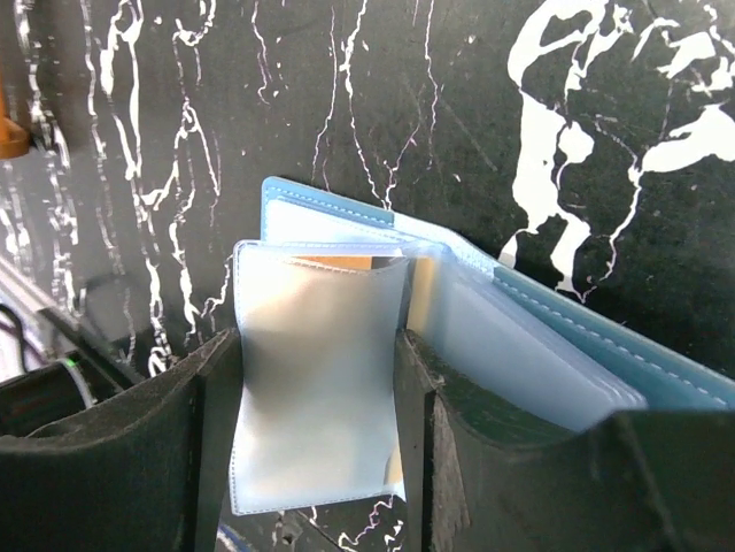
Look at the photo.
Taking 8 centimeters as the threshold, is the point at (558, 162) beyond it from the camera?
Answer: Yes
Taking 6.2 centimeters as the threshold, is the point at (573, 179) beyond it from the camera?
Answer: Yes
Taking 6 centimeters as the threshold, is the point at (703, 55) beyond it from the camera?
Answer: Yes
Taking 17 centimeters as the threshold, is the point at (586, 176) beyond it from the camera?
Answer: No
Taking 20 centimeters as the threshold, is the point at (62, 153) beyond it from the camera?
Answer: Yes
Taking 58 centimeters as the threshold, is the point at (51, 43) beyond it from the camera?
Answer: No
